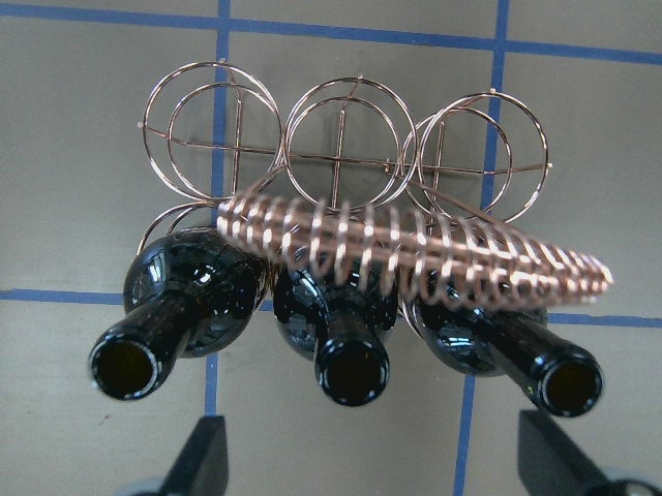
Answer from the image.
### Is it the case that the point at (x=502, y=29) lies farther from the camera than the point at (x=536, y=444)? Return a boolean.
true

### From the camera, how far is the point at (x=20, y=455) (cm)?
43.3 cm

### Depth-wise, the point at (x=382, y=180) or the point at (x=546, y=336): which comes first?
the point at (x=546, y=336)

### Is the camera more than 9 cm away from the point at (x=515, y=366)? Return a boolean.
true

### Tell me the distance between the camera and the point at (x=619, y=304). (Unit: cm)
44.6 cm

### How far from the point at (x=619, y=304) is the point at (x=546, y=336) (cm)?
30.4 cm

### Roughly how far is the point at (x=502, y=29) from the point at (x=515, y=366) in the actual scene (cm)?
32.3 cm

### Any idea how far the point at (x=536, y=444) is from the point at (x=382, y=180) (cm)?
31.1 cm

